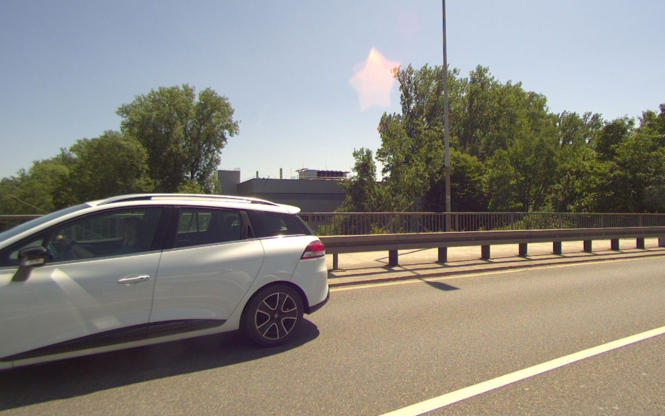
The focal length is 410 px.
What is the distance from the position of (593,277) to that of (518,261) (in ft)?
5.62

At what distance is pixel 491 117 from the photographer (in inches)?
2682

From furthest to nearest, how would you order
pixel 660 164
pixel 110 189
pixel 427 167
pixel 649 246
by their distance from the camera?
pixel 110 189
pixel 427 167
pixel 660 164
pixel 649 246

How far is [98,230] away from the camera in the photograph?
360cm

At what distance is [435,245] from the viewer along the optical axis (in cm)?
905

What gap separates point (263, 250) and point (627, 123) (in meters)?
36.3

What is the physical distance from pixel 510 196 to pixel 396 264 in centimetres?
3857

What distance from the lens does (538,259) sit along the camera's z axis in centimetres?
938

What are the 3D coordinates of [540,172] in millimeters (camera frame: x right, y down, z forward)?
(21885, -3624, 41970)

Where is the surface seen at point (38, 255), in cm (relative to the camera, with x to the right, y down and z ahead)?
(-224, 35, 334)

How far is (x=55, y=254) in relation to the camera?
11.2 feet

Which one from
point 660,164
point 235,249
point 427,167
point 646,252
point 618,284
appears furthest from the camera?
point 427,167

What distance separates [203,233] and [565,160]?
47.7 m

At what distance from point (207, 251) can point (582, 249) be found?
10.7 meters

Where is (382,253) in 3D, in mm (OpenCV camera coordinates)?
(1243, 1053, 10078)

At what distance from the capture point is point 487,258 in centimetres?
922

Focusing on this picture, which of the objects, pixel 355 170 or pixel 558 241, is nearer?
pixel 558 241

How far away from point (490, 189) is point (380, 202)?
16871 millimetres

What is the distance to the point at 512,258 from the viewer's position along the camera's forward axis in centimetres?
934

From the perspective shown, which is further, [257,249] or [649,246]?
[649,246]

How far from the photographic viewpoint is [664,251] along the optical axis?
11.4 metres

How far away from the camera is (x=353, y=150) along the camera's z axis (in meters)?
45.4

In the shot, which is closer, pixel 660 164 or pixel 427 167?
pixel 660 164
